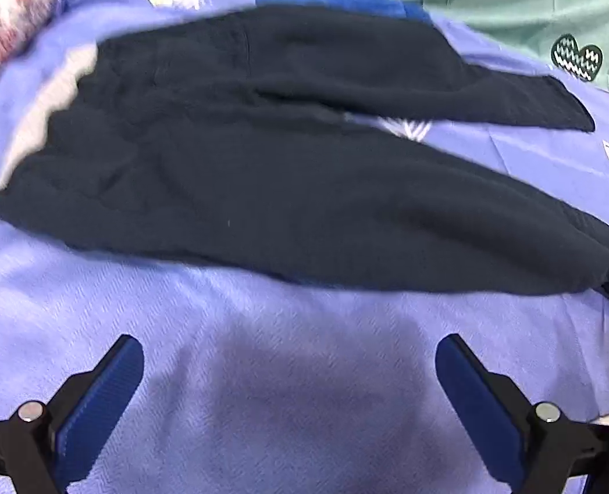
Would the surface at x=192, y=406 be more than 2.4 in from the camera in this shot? yes
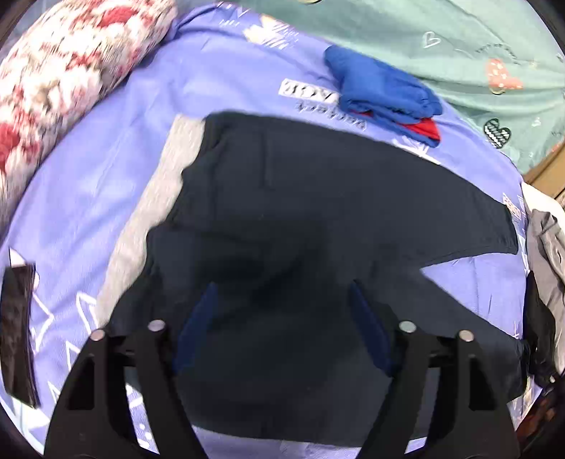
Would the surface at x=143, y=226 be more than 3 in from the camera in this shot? yes
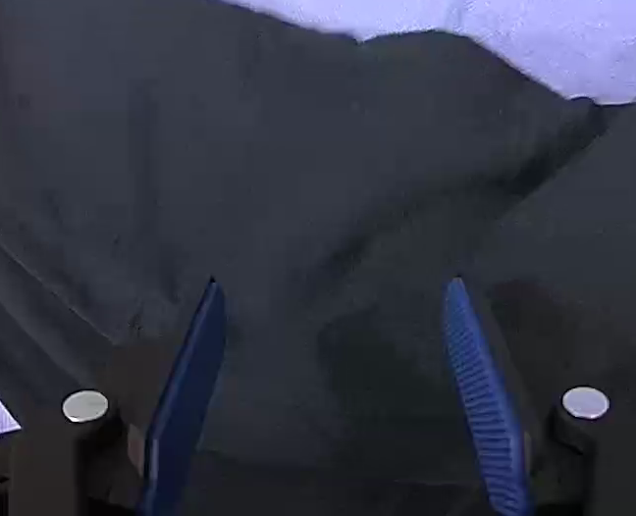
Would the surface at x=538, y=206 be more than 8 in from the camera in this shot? no
